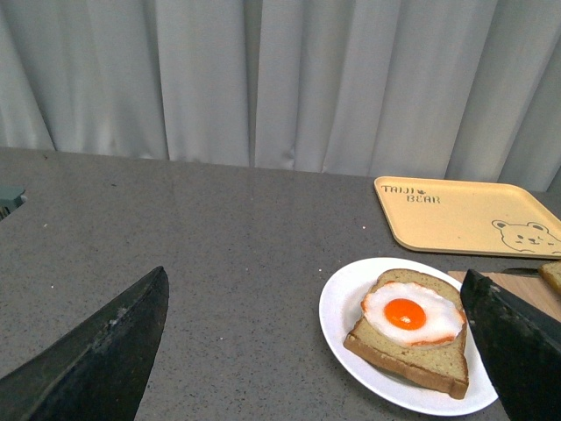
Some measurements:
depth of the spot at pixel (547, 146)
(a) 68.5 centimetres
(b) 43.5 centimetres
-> a
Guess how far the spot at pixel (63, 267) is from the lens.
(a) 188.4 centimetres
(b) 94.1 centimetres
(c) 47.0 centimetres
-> c
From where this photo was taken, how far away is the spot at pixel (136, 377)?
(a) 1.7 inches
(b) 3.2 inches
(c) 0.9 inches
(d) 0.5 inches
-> b
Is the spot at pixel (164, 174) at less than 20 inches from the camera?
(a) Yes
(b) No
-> b
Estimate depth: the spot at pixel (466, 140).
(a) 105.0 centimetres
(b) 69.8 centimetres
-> b
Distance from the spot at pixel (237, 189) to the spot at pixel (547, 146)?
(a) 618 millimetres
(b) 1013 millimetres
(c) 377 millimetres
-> a
